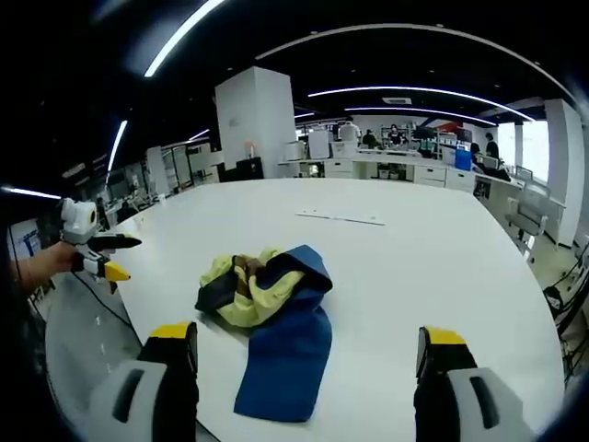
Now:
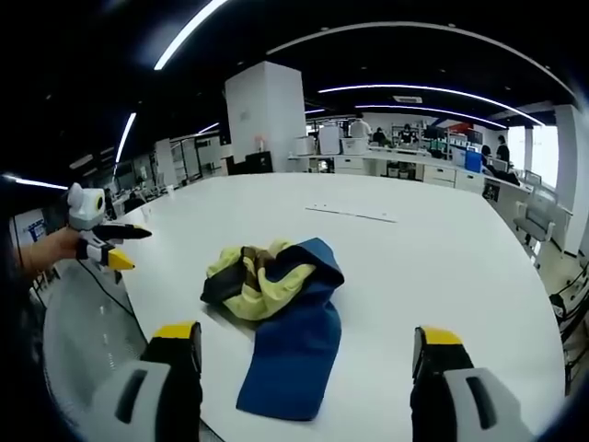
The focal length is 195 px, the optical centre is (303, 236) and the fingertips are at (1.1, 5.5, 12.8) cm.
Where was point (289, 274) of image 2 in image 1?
[279, 282]
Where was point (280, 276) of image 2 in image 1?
[270, 284]
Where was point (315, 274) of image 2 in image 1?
[303, 281]
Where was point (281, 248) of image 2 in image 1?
[270, 256]
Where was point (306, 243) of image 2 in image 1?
[294, 250]
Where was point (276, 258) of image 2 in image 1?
[266, 266]
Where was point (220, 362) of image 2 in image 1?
[216, 367]
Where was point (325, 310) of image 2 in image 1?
[315, 315]
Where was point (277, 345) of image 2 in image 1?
[270, 350]
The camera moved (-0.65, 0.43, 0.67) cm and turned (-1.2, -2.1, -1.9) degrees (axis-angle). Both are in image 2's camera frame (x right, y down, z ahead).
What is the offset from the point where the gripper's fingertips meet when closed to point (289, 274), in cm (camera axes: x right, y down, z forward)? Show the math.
Match in image 1: (279, 282)
Lens distortion: small
Corrected for the turn = (279, 282) rotated by (1.2, 2.1, 1.9) degrees = (285, 277)
Disparity in x = 285 - 289 = -4 px, too small to triangulate
Depth ≈ 24.4 cm
Right of the camera ≈ -1.8 cm
Down from the camera ≈ 4.9 cm
From the fingertips = (right, down, depth) - fingertips = (-1.8, 4.9, 24.4) - (1.1, 5.5, 12.8) = (-2.9, -0.6, 11.6) cm
Between the fingers? no
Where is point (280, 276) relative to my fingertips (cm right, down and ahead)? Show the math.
Match in image 1: (270, 284)
Lens distortion: small
Corrected for the turn = (270, 284) rotated by (1.2, 2.1, 1.9) degrees = (276, 278)
Disparity in x = 276 - 280 = -4 px, too small to triangulate
Depth ≈ 26.0 cm
Right of the camera ≈ -3.2 cm
Down from the camera ≈ 5.5 cm
From the fingertips = (right, down, depth) - fingertips = (-3.2, 5.5, 26.0) - (1.1, 5.5, 12.8) = (-4.3, 0.0, 13.2) cm
Between the fingers? no
